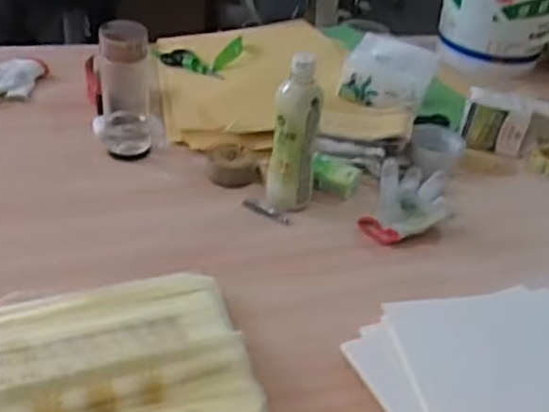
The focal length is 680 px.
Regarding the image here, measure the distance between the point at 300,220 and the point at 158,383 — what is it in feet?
1.137

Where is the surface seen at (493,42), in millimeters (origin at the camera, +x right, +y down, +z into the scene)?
(412, -307, 1279)

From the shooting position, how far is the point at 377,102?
1.118m

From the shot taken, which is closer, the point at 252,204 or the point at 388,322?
the point at 388,322

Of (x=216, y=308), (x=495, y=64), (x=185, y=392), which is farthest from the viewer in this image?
(x=495, y=64)

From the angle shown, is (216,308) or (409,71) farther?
(409,71)

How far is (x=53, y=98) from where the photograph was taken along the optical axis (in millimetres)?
1103

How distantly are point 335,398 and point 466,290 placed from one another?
251 millimetres

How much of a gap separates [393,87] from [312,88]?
313 mm

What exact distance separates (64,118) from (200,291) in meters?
0.450

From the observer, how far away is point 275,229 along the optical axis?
2.934ft

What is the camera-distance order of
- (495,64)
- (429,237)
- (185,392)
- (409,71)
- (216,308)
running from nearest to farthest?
1. (185,392)
2. (216,308)
3. (429,237)
4. (409,71)
5. (495,64)

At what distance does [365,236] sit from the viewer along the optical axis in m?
0.879

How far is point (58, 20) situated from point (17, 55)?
96.3 centimetres

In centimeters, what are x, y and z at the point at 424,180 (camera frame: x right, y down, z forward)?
(22.2, -3.8, 100.8)

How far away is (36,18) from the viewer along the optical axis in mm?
2090

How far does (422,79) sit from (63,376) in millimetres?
750

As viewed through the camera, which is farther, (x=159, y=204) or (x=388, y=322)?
(x=159, y=204)

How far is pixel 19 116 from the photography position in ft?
3.485

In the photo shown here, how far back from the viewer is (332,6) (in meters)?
1.498

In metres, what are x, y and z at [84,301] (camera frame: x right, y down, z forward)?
(-0.205, 0.103, 0.737)

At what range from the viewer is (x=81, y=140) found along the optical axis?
1.032 meters

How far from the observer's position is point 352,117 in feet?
3.443
